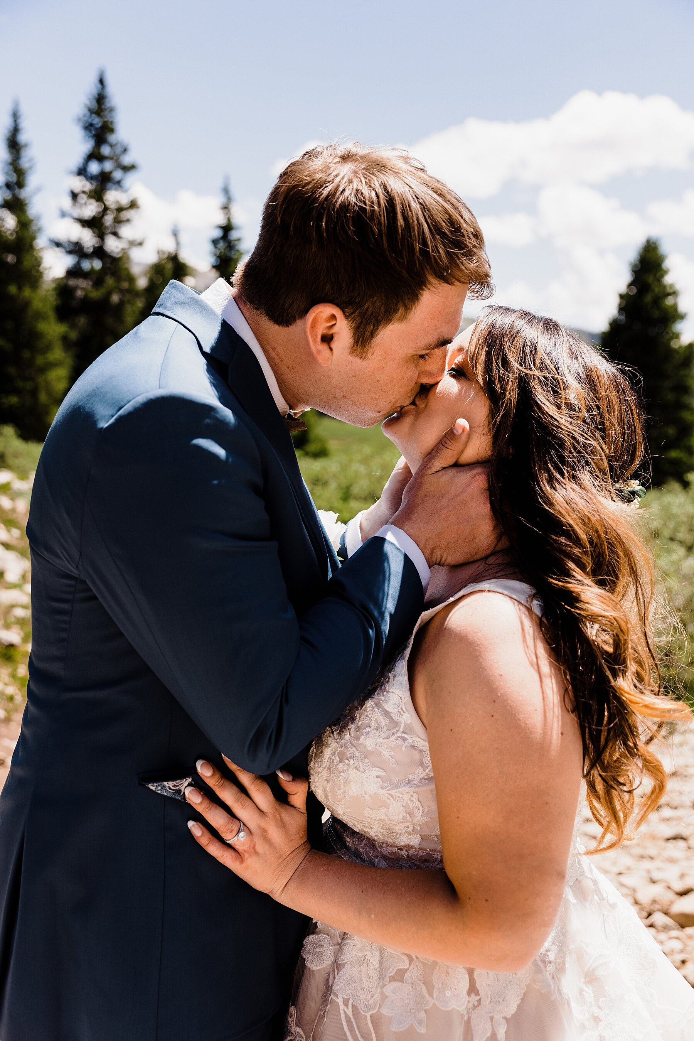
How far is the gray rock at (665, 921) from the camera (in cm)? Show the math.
Endpoints: (648, 916), (681, 929)
Physical span ~ 19.4 cm
Span in the image = sqrt((681 - 648)**2 + (929 - 916)**2) = 35 px
Focal length ~ 770 px
Distance from the camera = focal length * physical span / span in the image = 770 * 19.4 / 35 = 426.8 cm
